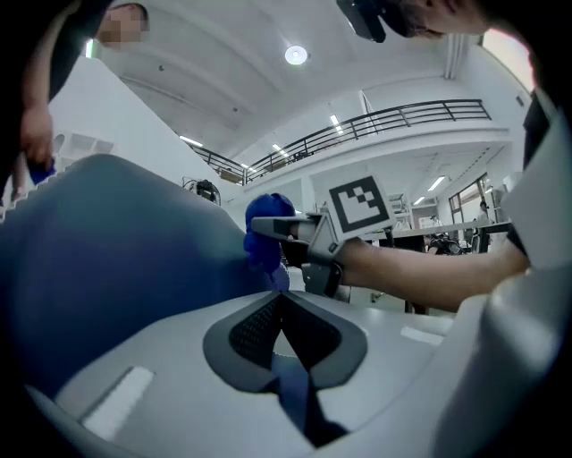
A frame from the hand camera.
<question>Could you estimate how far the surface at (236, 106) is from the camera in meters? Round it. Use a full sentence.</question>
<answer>The distance between the camera and the surface at (236, 106) comes out to 4.0 m.</answer>
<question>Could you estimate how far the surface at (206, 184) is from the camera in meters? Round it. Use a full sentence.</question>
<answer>The distance between the camera and the surface at (206, 184) comes out to 1.2 m.</answer>
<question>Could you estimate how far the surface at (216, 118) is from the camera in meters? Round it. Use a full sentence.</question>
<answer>The distance between the camera and the surface at (216, 118) comes out to 4.3 m.</answer>
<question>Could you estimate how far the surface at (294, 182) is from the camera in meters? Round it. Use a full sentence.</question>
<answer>The distance between the camera and the surface at (294, 182) comes out to 3.4 m.</answer>
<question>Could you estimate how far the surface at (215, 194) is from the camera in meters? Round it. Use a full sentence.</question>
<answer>The distance between the camera and the surface at (215, 194) comes out to 1.3 m.</answer>
